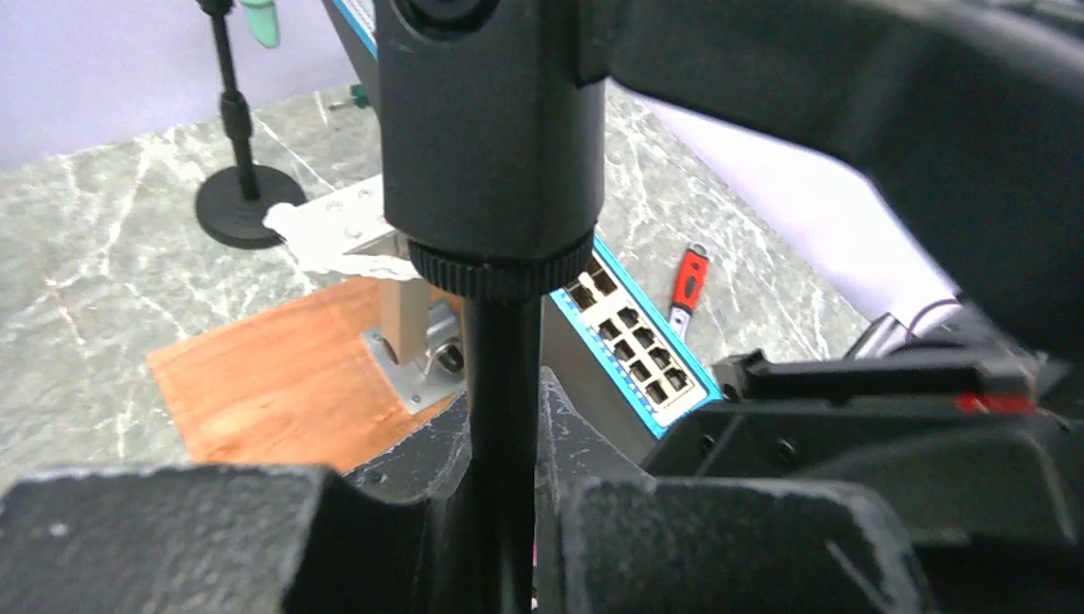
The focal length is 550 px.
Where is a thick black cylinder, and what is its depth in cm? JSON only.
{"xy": [503, 326], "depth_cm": 7.5}
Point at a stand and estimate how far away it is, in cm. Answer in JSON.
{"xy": [249, 186], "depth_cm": 56.9}
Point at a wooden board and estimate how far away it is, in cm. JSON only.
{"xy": [280, 395], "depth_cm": 49.5}
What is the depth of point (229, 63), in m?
0.449
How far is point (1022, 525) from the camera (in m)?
0.104
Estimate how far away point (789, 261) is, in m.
0.828
